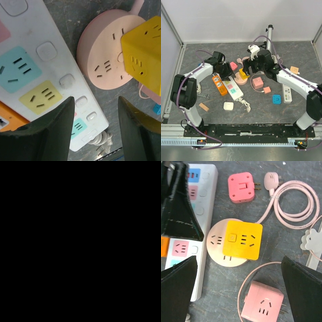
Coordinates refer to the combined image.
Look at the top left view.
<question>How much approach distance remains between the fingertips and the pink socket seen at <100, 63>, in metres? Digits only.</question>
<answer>0.04</answer>
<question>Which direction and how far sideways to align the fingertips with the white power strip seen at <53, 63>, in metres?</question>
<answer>0.04 left</answer>
